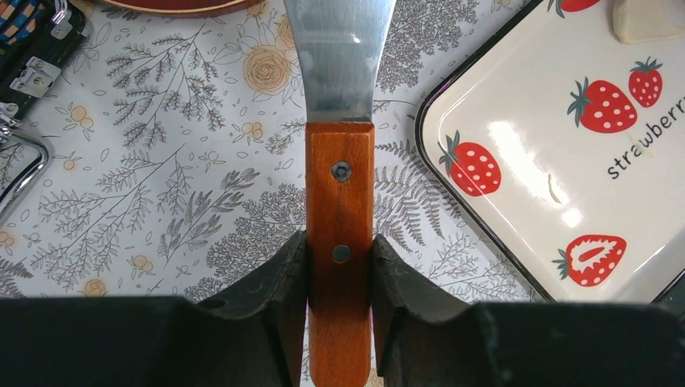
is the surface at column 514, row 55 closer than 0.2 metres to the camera no
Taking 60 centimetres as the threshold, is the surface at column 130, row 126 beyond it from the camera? no
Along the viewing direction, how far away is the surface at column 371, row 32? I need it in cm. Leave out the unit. 11.3
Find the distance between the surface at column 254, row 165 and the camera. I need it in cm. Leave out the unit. 29.2
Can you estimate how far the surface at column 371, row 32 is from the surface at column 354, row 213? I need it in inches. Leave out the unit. 2.4
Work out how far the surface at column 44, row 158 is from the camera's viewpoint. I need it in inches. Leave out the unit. 10.9
